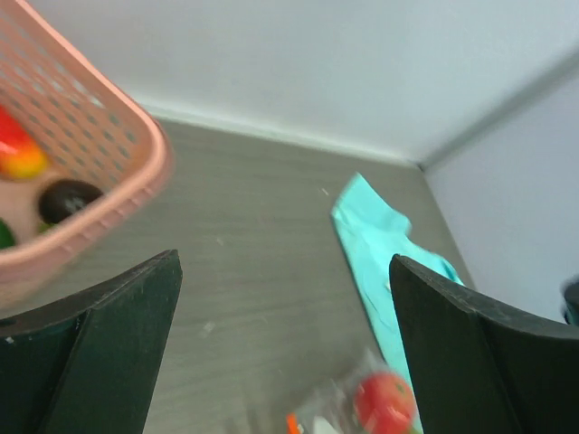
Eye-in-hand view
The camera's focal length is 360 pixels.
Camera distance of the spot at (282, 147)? about 0.683 m
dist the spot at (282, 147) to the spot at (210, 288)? about 0.330 m
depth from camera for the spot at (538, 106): about 0.791 m
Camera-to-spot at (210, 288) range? about 0.462 m
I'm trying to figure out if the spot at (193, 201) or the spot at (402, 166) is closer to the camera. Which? the spot at (193, 201)
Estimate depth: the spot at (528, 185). about 0.803 m
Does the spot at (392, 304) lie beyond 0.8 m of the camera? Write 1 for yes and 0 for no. 0
